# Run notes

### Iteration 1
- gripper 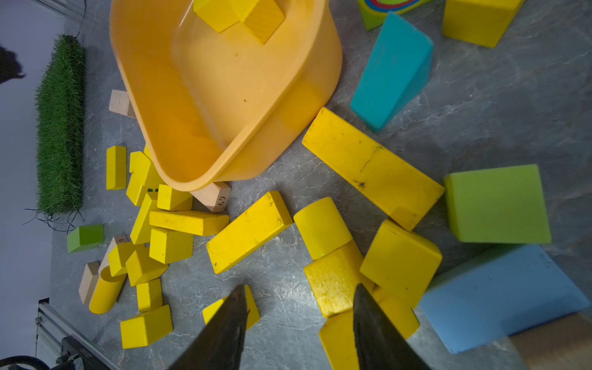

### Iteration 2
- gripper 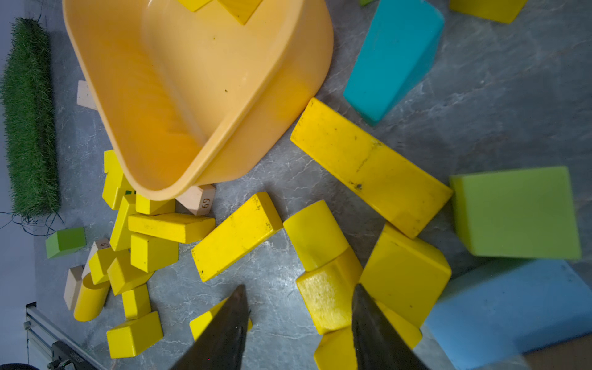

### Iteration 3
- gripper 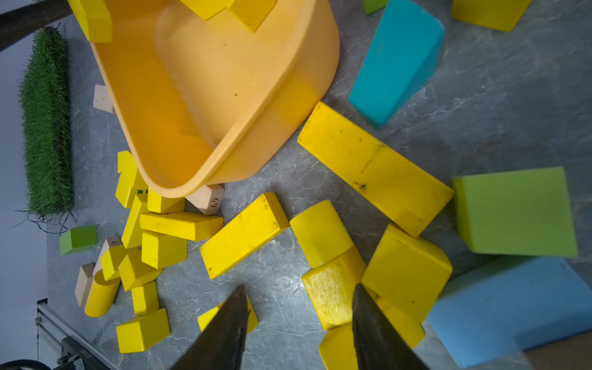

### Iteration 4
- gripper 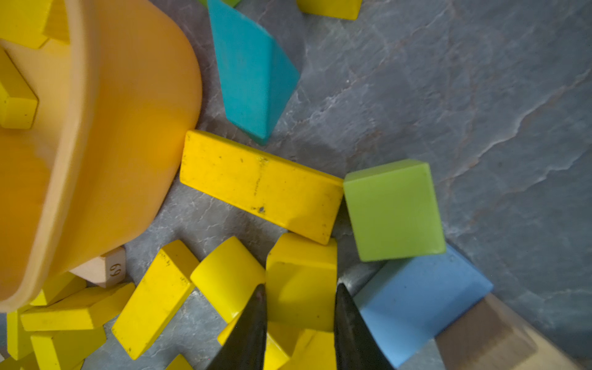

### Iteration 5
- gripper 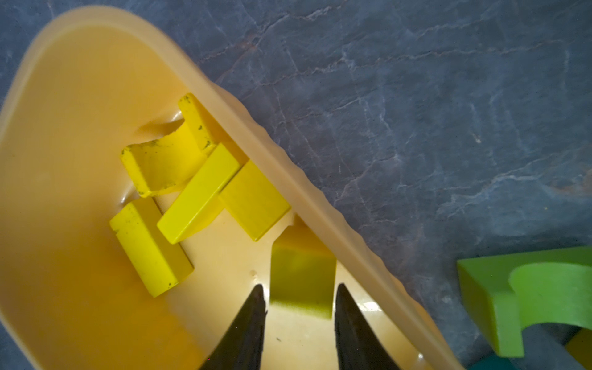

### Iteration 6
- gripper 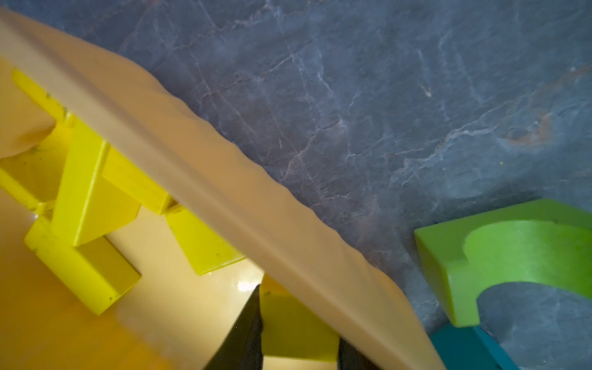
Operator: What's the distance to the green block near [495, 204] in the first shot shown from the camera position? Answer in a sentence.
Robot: The distance from the camera to the green block near [495, 204] in the first shot shown comes out to 0.090 m.
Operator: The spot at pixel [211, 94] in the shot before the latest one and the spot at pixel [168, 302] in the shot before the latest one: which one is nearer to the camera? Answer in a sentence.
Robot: Looking at the spot at pixel [211, 94] in the shot before the latest one and the spot at pixel [168, 302] in the shot before the latest one, the camera sits closer to the spot at pixel [211, 94] in the shot before the latest one.
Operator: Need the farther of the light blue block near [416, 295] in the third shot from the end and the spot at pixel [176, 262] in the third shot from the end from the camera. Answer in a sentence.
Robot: Of the light blue block near [416, 295] in the third shot from the end and the spot at pixel [176, 262] in the third shot from the end, the one sitting further away is the spot at pixel [176, 262] in the third shot from the end.
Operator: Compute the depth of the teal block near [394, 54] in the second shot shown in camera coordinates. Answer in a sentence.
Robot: Along the camera's viewing axis, the teal block near [394, 54] in the second shot shown is 0.097 m out.
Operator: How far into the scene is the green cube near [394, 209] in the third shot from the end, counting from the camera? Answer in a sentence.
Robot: From the lens, the green cube near [394, 209] in the third shot from the end is about 0.075 m away.
